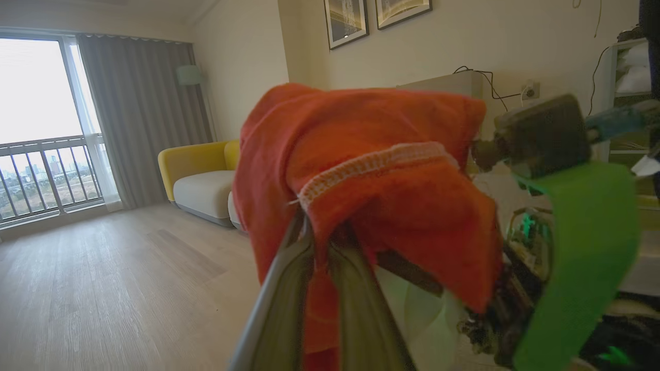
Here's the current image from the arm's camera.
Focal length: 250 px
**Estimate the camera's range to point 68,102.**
8.7 feet

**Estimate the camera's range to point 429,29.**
5.4 feet

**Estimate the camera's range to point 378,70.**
6.4 feet

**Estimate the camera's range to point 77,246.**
6.2 feet

